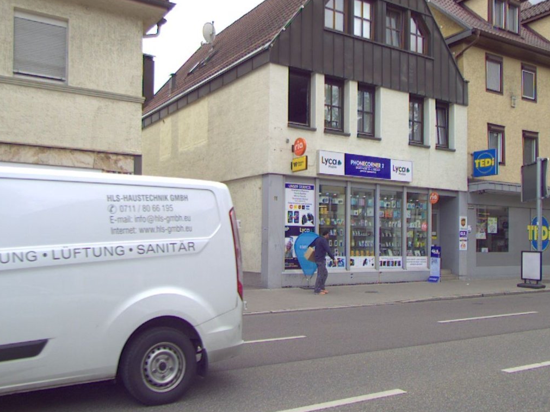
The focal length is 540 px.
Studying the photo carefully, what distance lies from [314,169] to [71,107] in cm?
723

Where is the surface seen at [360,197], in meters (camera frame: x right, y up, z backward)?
(2.80, 0.27, -17.75)

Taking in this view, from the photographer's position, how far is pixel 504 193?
21.6 metres

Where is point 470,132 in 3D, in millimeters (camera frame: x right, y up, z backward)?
(7398, 2669, -20839)

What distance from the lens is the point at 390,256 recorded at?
59.9 feet

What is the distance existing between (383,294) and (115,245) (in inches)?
419

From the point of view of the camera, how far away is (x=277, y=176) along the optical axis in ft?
51.5

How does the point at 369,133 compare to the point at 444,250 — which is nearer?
the point at 369,133

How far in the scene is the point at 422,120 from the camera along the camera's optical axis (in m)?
19.4

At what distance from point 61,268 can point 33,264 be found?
0.21 m

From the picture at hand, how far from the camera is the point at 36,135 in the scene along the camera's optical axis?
12.0 m

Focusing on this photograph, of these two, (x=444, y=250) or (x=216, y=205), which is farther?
(x=444, y=250)

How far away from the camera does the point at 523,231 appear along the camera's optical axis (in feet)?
73.5

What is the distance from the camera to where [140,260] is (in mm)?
4433

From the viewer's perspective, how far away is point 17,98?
1182 centimetres

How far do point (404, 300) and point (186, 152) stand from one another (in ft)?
34.0

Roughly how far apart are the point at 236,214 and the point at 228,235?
21 cm

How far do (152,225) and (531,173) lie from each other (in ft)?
55.9

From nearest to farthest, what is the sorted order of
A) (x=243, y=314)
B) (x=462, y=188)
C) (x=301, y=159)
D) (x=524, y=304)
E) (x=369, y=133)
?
(x=243, y=314) < (x=524, y=304) < (x=301, y=159) < (x=369, y=133) < (x=462, y=188)

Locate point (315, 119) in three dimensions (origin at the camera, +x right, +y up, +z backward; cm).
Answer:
(122, 252, -1656)

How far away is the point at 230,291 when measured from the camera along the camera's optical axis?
4883 millimetres

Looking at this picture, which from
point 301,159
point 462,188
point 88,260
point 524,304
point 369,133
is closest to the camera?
point 88,260

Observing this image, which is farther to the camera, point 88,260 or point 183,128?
point 183,128
